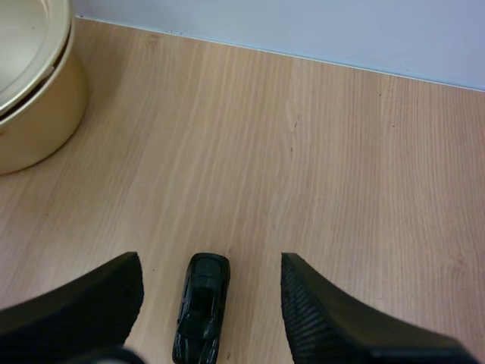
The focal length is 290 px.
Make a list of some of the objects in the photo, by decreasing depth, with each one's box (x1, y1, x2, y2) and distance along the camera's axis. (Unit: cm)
- gold metal pot: [0, 0, 89, 174], 17.7 cm
- black toy car: [172, 253, 230, 364], 17.5 cm

